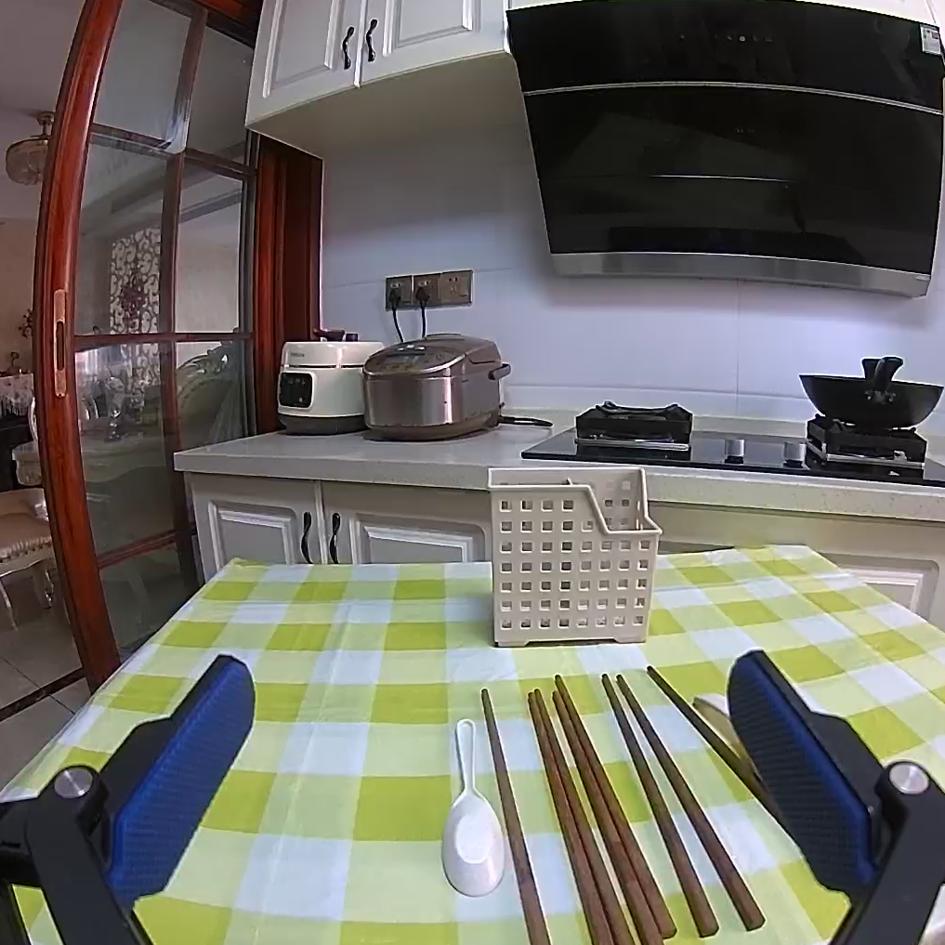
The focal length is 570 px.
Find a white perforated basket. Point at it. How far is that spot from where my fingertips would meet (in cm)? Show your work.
Where the fingertips would meet: at (490, 649), depth ~ 13.1 cm
White perforated basket: at (574, 556), depth ~ 47.9 cm
Forward = object depth - fingertip depth = 47.9 - 13.1 = 34.8 cm
Right of the fingertips ~ 7.0 cm
Down from the fingertips ~ 1.3 cm
Total distance = sqrt(forward**2 + right**2 + down**2) = sqrt(34.8**2 + 7.0**2 + 1.3**2) = 35.5 cm
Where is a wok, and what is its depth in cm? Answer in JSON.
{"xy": [873, 400], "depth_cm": 81.6}
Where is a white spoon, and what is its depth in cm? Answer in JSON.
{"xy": [471, 833], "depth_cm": 26.1}
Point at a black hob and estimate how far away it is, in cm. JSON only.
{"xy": [734, 452], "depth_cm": 85.0}
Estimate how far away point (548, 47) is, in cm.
88.6
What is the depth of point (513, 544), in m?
0.48
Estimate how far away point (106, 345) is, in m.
1.05
